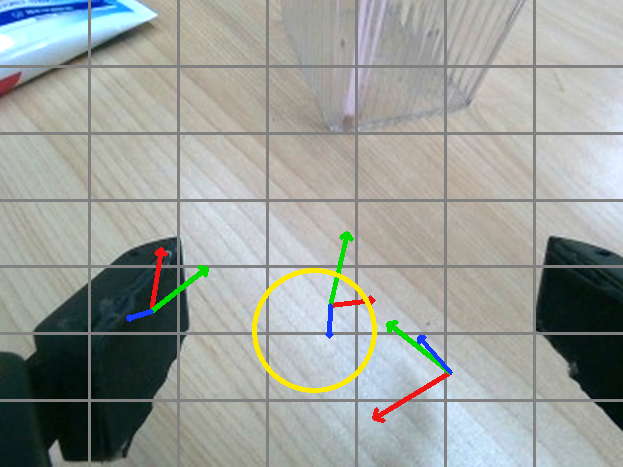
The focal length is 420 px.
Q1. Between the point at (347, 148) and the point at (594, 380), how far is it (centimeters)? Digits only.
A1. 15

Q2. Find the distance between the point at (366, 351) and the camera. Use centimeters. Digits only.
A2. 16

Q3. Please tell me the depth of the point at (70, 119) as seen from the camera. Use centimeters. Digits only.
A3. 21

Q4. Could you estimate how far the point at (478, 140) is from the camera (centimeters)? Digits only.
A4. 21

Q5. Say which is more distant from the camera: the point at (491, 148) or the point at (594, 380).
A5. point at (491, 148)

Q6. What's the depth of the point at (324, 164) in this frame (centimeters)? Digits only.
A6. 20

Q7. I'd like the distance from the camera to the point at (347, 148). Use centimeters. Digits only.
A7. 20

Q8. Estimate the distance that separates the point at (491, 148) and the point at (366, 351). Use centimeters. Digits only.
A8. 12

